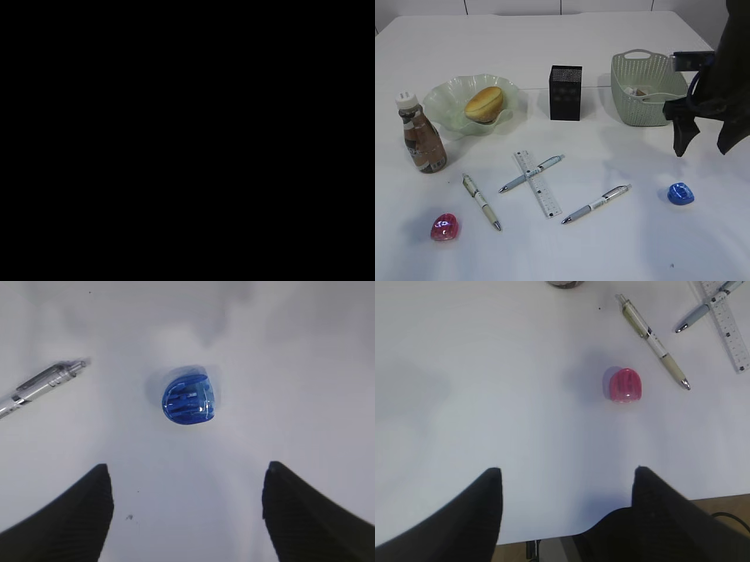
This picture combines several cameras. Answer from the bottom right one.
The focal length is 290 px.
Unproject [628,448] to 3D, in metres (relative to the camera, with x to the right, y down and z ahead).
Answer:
(0.083, 0.045, 0.361)

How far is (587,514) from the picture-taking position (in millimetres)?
347

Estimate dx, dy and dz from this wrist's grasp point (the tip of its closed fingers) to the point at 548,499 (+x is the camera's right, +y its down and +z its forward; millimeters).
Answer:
(-20, 72, 220)

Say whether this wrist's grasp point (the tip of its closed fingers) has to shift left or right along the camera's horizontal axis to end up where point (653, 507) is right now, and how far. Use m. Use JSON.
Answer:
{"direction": "right", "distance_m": 0.028}

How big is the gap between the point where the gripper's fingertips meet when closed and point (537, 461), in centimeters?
22.5

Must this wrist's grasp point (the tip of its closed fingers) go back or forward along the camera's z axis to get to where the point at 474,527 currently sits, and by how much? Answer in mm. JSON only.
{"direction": "back", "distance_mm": 33}

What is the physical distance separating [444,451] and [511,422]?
80mm

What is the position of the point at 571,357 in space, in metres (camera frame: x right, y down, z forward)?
(0.011, -0.068, 0.356)

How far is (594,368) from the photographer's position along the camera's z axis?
14.18 inches

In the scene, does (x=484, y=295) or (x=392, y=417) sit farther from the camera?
(x=484, y=295)

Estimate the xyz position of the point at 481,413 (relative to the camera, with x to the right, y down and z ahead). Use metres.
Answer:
(-0.094, 0.002, 0.335)

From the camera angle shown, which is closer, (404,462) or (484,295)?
(404,462)

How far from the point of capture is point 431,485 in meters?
0.321

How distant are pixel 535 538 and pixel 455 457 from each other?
0.428 feet

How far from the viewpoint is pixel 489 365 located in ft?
1.114

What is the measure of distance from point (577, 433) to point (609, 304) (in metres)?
0.169

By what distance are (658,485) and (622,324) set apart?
307 millimetres

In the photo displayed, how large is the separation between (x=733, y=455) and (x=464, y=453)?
34.0 cm

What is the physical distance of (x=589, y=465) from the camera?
35.1cm

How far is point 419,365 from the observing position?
1.073ft

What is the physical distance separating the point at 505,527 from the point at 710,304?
14.96 inches

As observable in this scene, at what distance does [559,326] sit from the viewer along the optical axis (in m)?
0.356

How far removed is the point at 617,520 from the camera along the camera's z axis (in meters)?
0.355

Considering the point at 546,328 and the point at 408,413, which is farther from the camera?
the point at 546,328

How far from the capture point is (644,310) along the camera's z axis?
0.376m
